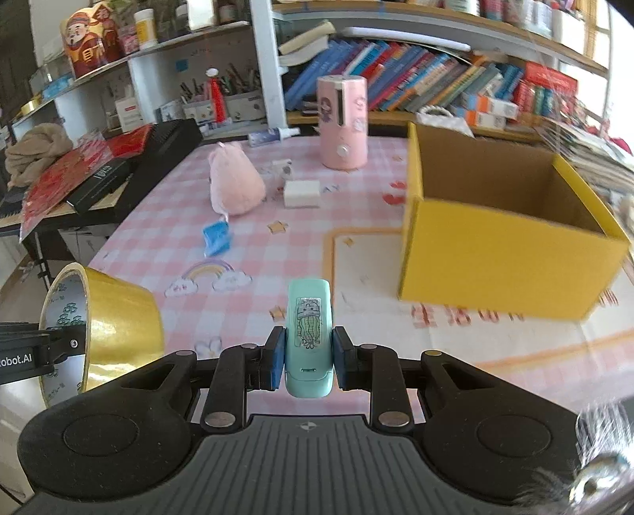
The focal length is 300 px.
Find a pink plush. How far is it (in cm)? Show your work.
Position in the image: (234, 185)
Edge pixels: (209, 185), (256, 170)
Size in pixels = √((256 − 209)² + (185 − 170)²) = 49 px
Physical size ≈ 6.8 cm
Distance = focal length × physical size / size in pixels = 300 × 6.8 / 49 = 41.6 cm
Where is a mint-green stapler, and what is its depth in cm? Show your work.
Position in the image: (309, 321)
Edge pixels: (287, 339), (331, 337)
Size in pixels = √((331 − 287)² + (339 − 337)²) = 44 px
Physical size ≈ 1.8 cm
Distance = focal length × physical size / size in pixels = 300 × 1.8 / 44 = 12.3 cm
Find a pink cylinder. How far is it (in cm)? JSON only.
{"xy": [343, 123], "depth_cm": 44.3}
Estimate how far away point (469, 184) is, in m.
0.38
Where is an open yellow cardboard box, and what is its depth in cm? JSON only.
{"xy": [511, 246], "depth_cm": 20.2}
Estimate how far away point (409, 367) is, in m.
0.09
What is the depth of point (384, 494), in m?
0.04
